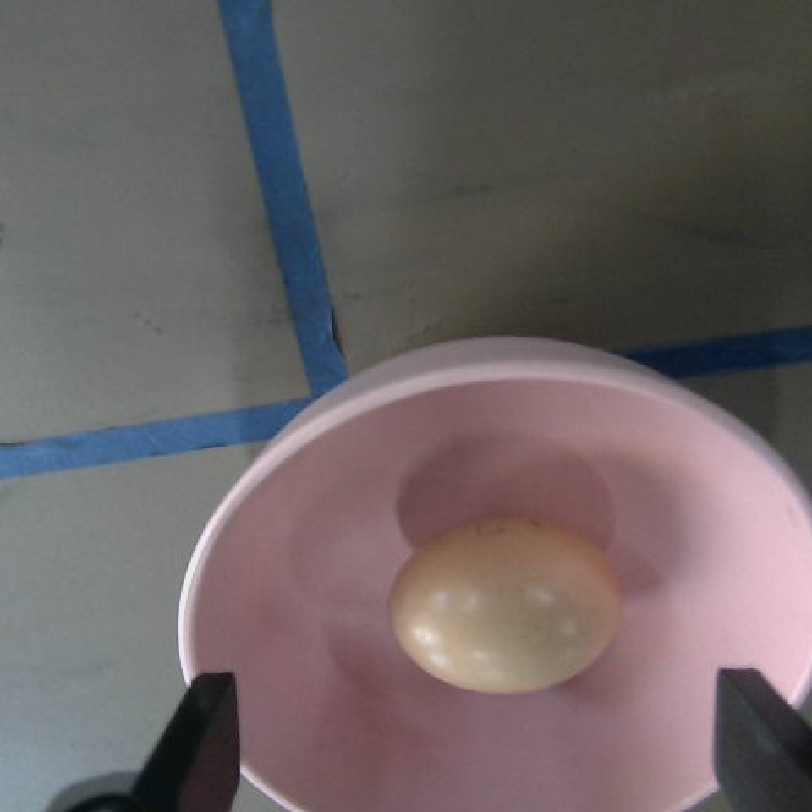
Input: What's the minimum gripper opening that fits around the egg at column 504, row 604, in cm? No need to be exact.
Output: 6cm or so.
